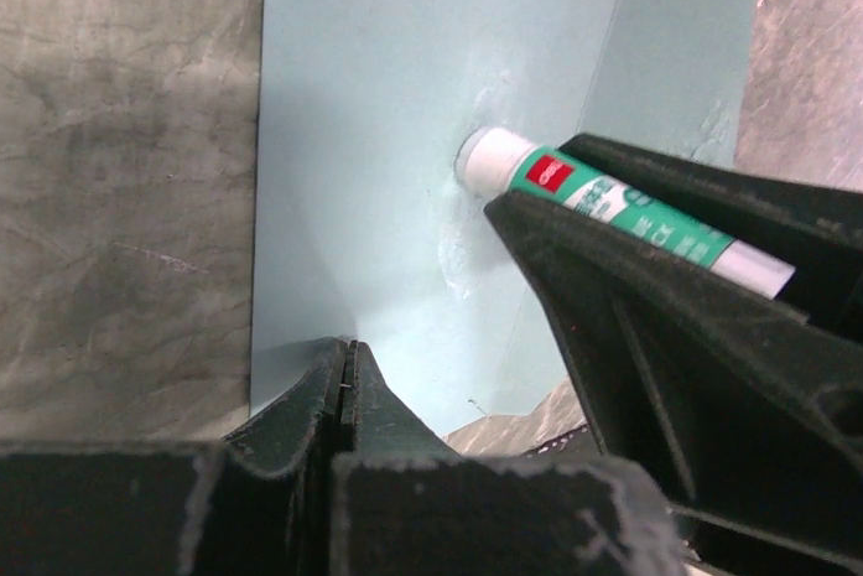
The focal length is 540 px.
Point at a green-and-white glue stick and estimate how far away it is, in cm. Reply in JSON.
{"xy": [502, 162], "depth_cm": 13.5}
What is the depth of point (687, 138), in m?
0.226
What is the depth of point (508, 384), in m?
0.230
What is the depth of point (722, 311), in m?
0.095
